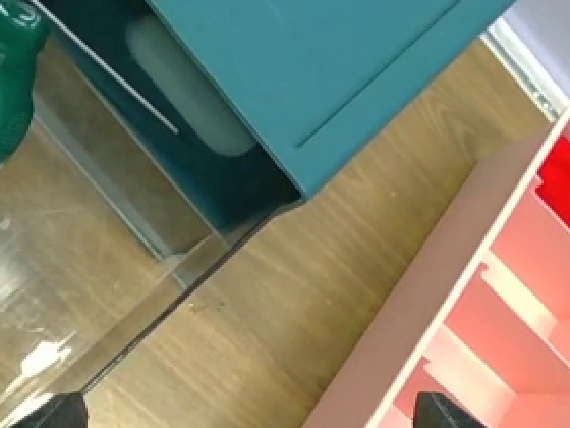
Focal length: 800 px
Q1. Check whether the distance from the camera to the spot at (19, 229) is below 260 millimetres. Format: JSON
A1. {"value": false}

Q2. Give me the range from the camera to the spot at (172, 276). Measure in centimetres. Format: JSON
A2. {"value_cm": 40.6}

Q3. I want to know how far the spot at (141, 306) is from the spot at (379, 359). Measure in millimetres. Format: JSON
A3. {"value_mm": 121}

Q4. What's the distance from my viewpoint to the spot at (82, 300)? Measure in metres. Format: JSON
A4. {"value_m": 0.383}

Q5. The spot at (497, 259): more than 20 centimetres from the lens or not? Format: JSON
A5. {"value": true}

